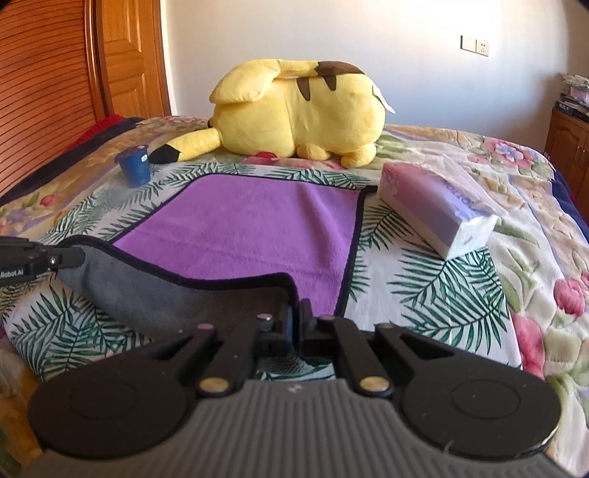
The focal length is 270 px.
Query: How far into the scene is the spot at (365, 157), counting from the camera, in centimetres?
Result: 52.1 cm
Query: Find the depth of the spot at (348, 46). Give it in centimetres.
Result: 115.3 cm
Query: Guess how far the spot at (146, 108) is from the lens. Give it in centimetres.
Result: 139.5 cm
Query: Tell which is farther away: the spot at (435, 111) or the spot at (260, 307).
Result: The spot at (435, 111)
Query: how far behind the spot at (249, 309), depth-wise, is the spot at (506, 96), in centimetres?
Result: 83.8 cm
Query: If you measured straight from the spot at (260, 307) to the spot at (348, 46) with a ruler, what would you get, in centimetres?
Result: 148.8 cm
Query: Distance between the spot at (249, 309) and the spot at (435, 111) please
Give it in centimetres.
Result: 151.5 cm
